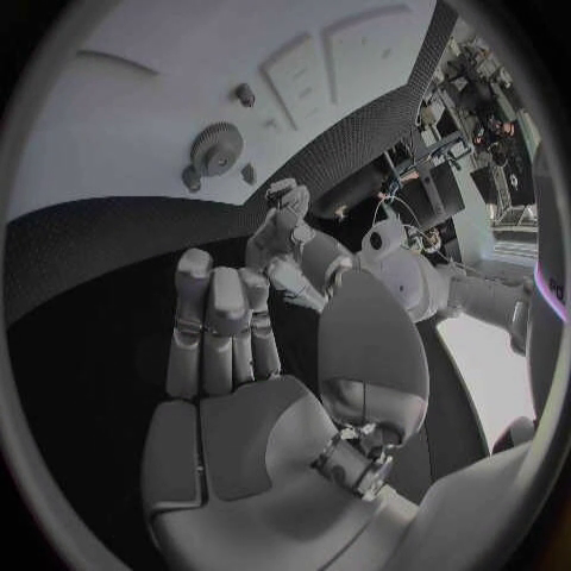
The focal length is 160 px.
Please compare the surface at (359, 136) and the surface at (215, 158) and say which is nearer to the camera.
the surface at (215, 158)
What's the distance to the surface at (349, 151) from the camera position? A rough figure will do.
35 centimetres
Can you estimate how far the surface at (338, 126) is from the surface at (215, 158)? A rough figure will do.
23 centimetres
Find the distance between the surface at (359, 136) and the surface at (268, 107). A rough figure will do.
28 centimetres
what is distance of the surface at (158, 212) to the camera
A rough figure will do.
18 centimetres
The surface at (268, 107) and the surface at (338, 126): which one is nearer to the camera?
the surface at (268, 107)
How far is the surface at (158, 212) located from the surface at (349, 151)? A rough figure will do.
44 centimetres
The surface at (148, 193) — depth? A rough figure will do.
14 centimetres
